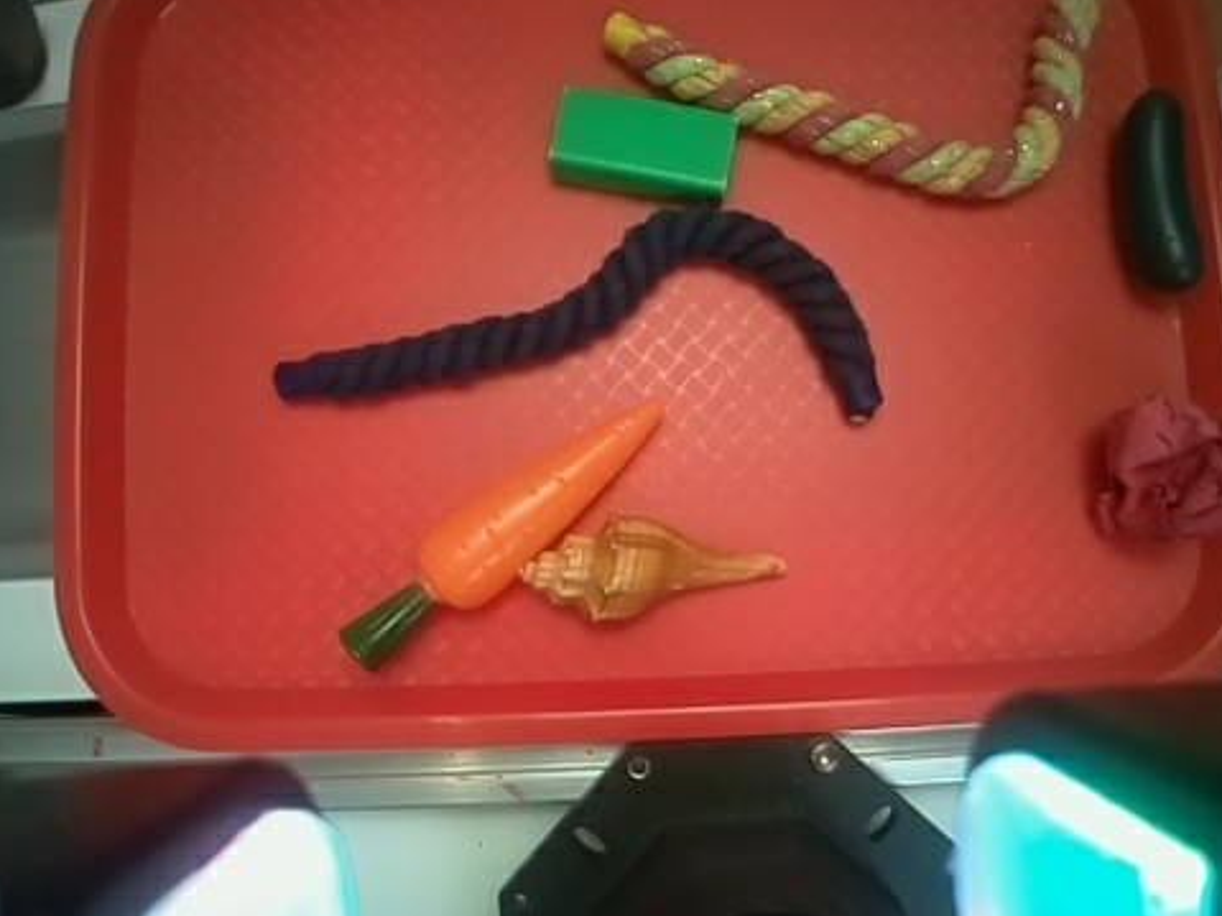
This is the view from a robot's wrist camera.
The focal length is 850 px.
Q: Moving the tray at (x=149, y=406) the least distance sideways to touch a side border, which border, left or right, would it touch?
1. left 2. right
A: 1
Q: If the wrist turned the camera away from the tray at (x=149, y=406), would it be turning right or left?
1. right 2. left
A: 1
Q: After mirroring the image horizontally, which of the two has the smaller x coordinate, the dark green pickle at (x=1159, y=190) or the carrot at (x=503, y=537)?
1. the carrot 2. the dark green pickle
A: 2
